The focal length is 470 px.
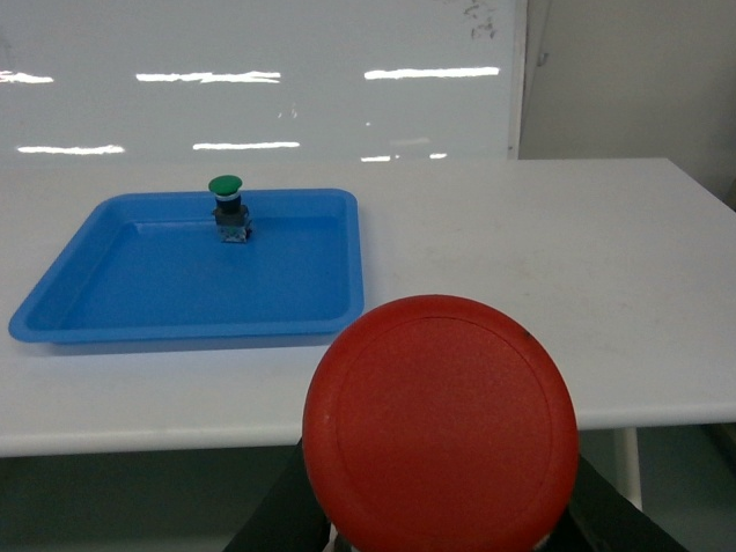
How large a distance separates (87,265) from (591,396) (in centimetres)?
53.2

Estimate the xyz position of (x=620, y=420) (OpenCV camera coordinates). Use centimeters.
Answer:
(21.6, 12.4, 39.3)

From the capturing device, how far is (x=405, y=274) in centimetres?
52.8

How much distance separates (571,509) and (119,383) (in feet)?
1.411

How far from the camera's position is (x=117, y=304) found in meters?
0.484

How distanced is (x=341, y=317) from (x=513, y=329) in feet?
1.197

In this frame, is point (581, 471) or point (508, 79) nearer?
point (581, 471)

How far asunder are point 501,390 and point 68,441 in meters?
0.417

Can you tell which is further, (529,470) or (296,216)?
(296,216)

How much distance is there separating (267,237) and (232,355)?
0.184 m

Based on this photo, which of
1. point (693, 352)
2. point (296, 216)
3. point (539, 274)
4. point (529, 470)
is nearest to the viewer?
point (529, 470)

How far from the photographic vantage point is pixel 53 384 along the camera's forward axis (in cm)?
41.4

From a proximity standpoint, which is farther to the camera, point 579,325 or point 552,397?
point 579,325

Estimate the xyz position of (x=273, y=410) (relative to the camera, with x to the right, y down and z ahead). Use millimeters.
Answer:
(-78, 112, 389)

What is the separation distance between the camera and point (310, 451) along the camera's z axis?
6.3 cm

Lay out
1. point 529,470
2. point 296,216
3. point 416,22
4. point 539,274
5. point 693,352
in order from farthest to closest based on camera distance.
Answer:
1. point 416,22
2. point 296,216
3. point 539,274
4. point 693,352
5. point 529,470

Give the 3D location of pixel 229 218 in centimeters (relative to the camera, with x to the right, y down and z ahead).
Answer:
(-15.7, -6.5, 54.3)

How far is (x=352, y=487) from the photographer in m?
0.060

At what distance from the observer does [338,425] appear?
0.207 feet

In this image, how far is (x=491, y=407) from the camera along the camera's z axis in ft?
0.207

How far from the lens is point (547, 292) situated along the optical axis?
510 mm

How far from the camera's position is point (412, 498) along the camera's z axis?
0.060 meters
